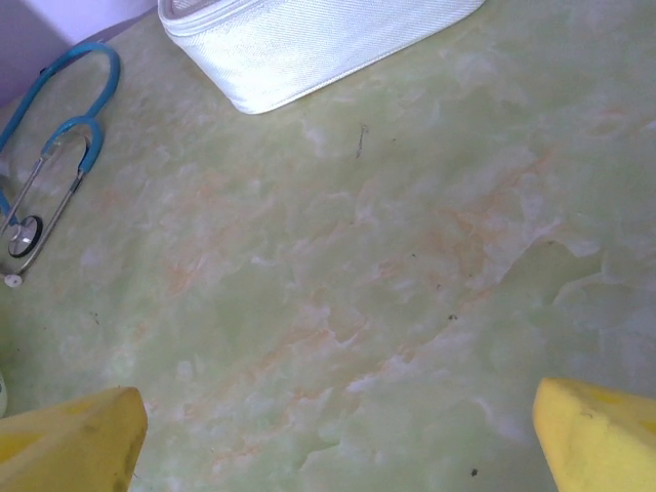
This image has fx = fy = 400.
- the blue stethoscope at 95,139 camera range: 16 inches
- spatial distance the blue stethoscope at 95,139 to point 192,112: 5 inches
- lens-to-flat white lidded box at 308,42 distance: 11 inches
- point 592,397 z distance from camera: 3 inches
- point 217,317/point 233,439 farther from lens: Point 217,317
- point 192,112 distance from viewpoint: 14 inches
